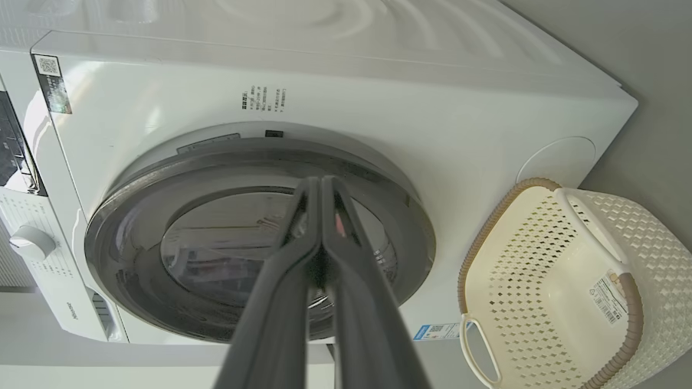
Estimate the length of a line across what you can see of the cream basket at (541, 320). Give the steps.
Real size ≈ 31.6 cm
Endpoints: (478, 377), (656, 219)
Apparent size = √((656 − 478)² + (377 − 219)²) = 238 px
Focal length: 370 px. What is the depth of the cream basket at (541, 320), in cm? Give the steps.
Depth = focal length × real size / apparent size = 370 × 31.6 / 238 = 49.1 cm
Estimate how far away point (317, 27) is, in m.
0.506
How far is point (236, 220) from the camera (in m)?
0.518
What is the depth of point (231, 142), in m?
0.410
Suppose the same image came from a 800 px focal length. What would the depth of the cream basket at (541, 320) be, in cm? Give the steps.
Depth = focal length × real size / apparent size = 800 × 31.6 / 238 = 106.2 cm
